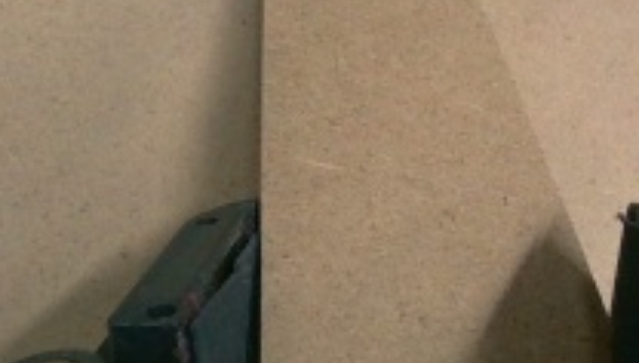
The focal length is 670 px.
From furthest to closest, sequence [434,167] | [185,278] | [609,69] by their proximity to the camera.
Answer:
[609,69] → [434,167] → [185,278]

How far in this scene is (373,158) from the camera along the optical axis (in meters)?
0.10

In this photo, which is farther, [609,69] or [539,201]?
[609,69]

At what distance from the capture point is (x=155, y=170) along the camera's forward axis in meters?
0.12

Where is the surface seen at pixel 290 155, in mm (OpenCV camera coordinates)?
(-4, -4, 97)

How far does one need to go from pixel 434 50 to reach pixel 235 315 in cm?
6.2

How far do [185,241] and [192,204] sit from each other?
0.076 ft

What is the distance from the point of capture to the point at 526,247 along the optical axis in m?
0.09

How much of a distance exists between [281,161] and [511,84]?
0.04 meters

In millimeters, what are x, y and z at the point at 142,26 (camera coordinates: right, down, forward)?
(-34, -30, 135)

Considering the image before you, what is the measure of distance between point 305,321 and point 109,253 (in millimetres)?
43

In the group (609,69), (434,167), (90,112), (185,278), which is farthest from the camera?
(609,69)

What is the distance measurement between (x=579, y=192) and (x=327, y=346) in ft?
0.26

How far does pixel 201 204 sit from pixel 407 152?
0.114ft

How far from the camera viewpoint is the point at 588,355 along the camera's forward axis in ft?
0.27

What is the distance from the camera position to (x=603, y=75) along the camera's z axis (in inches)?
6.04

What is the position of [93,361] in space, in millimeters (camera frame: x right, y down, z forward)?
(-23, 19, 70)

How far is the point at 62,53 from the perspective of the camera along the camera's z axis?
0.13 m

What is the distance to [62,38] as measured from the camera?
0.430 ft

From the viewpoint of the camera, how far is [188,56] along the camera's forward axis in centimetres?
12.8

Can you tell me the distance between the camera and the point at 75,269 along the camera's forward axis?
0.11m

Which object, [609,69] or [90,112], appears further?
[609,69]

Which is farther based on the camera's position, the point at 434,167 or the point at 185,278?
the point at 434,167
